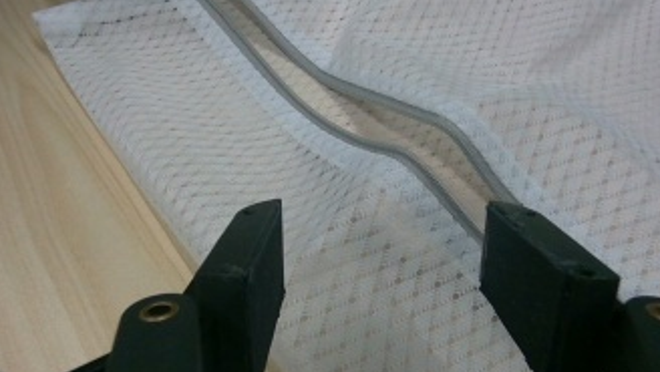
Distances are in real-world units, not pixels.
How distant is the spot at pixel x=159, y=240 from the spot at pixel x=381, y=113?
about 101 mm

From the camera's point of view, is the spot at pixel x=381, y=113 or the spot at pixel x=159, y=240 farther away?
the spot at pixel x=381, y=113

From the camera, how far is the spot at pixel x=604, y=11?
about 228 mm

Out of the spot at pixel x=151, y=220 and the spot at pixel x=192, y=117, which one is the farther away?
the spot at pixel x=192, y=117

